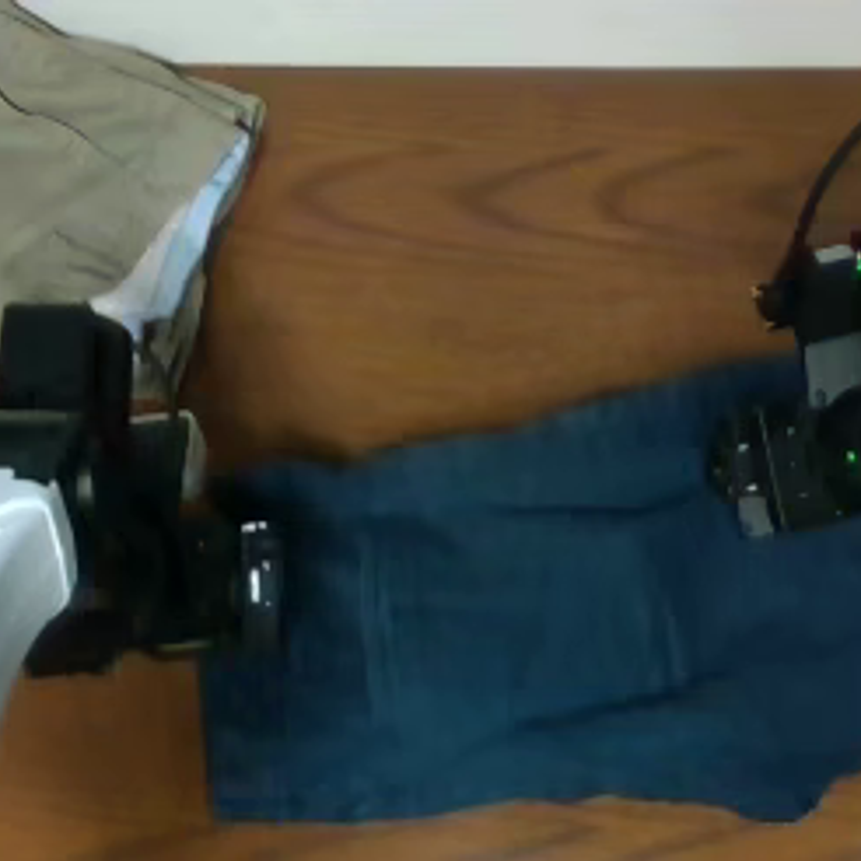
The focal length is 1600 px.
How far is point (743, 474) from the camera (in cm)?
79.4
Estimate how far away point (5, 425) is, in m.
0.627
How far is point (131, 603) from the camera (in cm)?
74.2
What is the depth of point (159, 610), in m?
0.766
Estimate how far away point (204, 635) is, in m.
0.781
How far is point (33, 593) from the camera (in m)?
0.587
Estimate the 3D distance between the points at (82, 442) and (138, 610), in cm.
13.3
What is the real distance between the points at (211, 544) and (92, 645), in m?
0.078
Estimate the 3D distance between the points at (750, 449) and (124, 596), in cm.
31.2
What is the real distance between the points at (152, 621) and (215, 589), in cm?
3.5
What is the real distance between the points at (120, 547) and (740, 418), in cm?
31.0
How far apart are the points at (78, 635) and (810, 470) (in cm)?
37.0
